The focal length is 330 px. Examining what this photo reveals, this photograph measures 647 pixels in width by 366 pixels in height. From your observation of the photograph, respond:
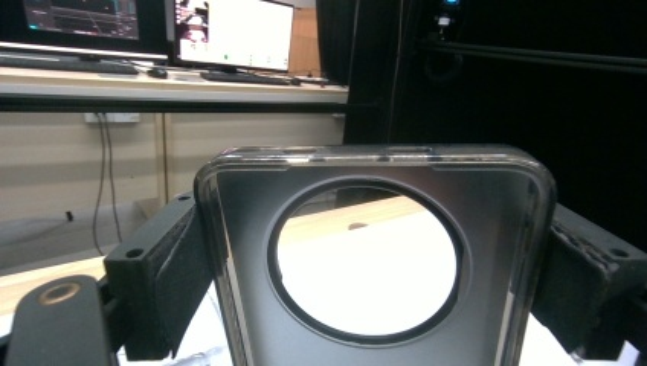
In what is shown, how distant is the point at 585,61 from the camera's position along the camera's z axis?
1054 mm

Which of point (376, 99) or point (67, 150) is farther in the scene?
point (376, 99)

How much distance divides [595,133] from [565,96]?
0.520 feet

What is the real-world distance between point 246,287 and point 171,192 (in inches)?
61.37

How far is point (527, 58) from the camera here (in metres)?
1.180

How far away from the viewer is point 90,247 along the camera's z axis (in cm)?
148.0

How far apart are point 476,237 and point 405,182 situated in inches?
0.85

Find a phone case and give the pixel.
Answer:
(374, 258)

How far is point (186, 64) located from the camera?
1626 millimetres

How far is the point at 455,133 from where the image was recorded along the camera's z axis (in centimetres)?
149.1

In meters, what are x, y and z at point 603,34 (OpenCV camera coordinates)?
(0.872, -0.464, 1.027)

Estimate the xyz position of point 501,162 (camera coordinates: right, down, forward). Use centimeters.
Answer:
(3.8, -0.4, 7.1)

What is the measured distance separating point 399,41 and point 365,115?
1.140ft

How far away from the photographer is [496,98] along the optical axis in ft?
4.349

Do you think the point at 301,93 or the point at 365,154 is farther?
the point at 301,93

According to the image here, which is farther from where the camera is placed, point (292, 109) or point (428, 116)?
point (428, 116)

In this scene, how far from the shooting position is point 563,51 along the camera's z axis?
1110 millimetres

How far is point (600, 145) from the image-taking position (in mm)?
1076
